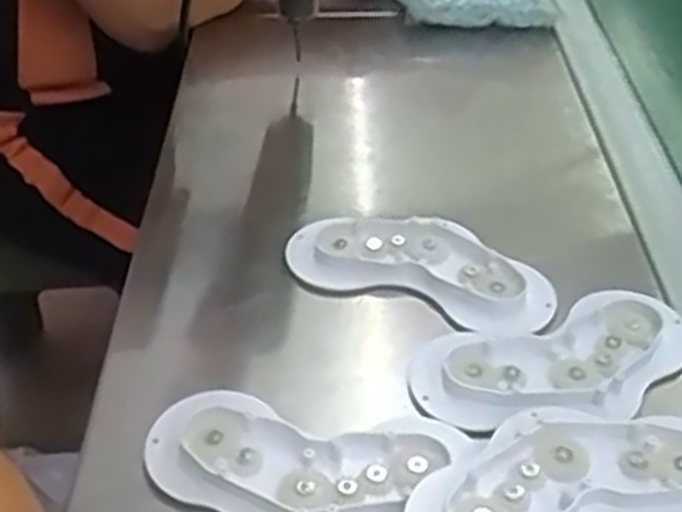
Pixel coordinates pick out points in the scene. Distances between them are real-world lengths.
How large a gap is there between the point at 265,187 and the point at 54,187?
0.353 m

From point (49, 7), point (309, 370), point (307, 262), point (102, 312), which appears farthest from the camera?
point (102, 312)

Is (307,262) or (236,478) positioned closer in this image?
(236,478)

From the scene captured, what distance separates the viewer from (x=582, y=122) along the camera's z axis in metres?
0.628

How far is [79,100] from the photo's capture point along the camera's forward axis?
0.863 metres

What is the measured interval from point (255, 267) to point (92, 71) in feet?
1.341

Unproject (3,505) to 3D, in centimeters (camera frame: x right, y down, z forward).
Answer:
(-11.1, 8.2, 29.6)

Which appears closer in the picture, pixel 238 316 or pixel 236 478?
pixel 236 478

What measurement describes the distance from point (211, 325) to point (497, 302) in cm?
15.2

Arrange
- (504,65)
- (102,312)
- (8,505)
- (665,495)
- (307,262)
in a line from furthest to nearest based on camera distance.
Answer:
(102,312) → (504,65) → (307,262) → (665,495) → (8,505)

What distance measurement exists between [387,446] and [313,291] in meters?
0.116

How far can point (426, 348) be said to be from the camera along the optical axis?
1.506ft

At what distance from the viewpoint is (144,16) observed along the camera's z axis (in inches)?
27.10

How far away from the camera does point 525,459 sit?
386 millimetres

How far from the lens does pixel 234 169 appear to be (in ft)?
1.906

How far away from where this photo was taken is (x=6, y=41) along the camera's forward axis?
2.556 feet

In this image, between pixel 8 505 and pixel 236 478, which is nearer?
pixel 8 505

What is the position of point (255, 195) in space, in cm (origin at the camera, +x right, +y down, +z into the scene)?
(-5.3, -3.7, 55.8)

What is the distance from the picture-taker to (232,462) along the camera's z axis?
0.401m

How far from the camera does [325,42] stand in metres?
0.728

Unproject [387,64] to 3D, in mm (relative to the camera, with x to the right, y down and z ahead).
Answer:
(36, -147, 691)

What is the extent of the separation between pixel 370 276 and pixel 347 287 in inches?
0.57

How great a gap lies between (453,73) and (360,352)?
32.5 centimetres
